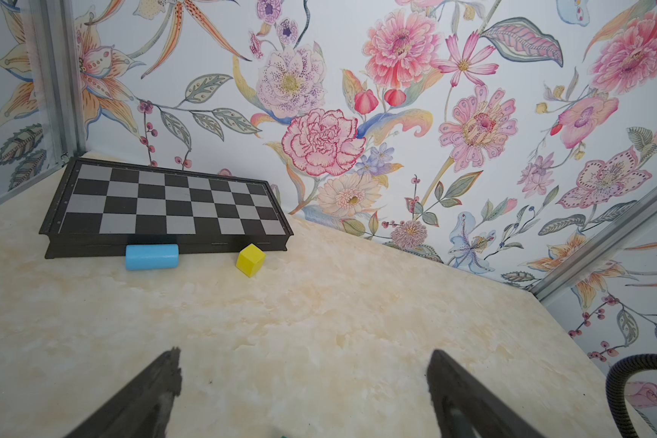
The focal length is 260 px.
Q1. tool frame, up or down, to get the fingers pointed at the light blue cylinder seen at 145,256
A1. Down

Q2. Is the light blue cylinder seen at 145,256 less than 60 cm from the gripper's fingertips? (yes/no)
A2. Yes

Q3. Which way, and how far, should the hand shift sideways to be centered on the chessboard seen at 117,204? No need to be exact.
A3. 25 cm to the left

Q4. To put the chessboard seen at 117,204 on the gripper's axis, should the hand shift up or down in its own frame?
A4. Down

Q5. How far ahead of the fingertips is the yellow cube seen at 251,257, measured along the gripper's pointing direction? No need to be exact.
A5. About 25 cm

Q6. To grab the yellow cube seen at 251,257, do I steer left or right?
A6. Left

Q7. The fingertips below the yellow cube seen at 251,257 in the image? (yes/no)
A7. Yes

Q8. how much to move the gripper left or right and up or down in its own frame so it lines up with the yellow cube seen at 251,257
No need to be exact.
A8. 8 cm to the left / 12 cm down

